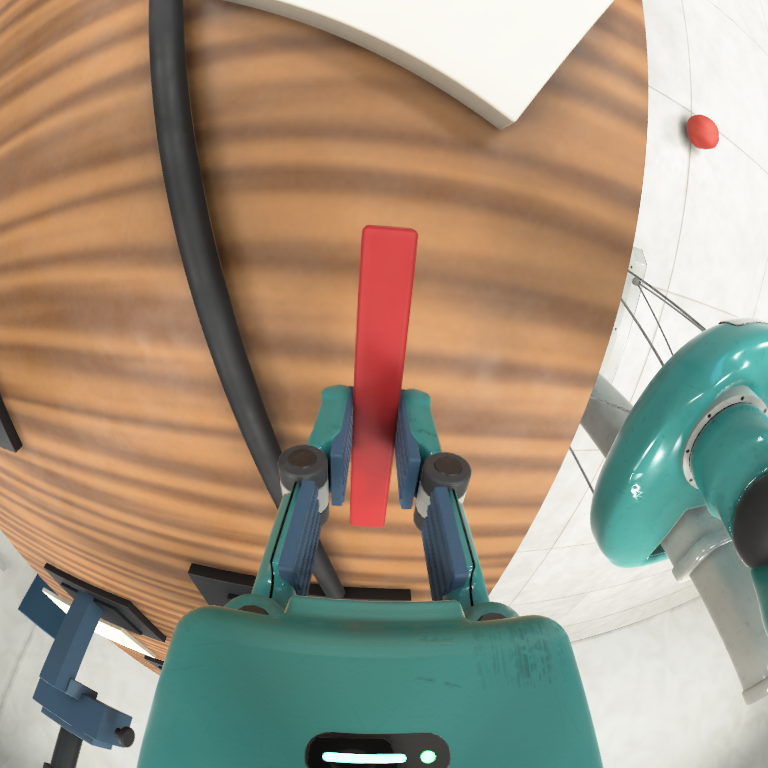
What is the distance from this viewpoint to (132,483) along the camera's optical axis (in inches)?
11.48

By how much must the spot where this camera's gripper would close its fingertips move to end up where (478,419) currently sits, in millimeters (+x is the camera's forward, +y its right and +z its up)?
(115, 73, -7)

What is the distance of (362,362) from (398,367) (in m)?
0.01

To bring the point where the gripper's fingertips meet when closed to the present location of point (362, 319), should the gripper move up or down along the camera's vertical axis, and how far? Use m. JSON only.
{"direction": "up", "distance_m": 0.041}

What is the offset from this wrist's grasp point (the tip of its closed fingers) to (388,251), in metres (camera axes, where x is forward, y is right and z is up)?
(-0.030, 0.005, 0.061)

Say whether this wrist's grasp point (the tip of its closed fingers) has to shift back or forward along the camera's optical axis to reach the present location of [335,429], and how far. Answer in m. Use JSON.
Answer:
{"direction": "back", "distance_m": 0.022}

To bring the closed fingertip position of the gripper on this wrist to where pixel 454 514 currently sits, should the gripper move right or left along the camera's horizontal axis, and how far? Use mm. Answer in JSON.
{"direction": "right", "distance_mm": 22}

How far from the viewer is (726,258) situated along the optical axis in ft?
3.14

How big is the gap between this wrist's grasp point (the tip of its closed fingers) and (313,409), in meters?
0.12

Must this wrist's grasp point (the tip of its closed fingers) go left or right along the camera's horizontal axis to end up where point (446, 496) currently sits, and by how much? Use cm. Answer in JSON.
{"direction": "right", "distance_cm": 2.1}

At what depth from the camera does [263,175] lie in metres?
0.17

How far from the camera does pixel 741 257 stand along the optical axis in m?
0.94

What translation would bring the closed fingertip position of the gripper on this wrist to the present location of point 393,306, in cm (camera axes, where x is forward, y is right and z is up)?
(-2.1, 0.7, 4.5)

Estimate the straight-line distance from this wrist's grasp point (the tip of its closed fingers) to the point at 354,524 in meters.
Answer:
0.06

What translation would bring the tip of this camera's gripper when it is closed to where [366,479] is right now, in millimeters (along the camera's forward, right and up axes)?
(16, -4, -24)

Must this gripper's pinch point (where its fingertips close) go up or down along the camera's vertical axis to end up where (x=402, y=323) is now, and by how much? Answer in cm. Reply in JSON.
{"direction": "up", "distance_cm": 3.9}

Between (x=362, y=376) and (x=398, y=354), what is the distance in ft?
0.05

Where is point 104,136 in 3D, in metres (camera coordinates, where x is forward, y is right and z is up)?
(0.141, -0.193, 0.171)

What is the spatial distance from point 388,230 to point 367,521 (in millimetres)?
133

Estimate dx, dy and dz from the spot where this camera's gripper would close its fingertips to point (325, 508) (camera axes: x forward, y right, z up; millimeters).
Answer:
(-29, -15, -21)
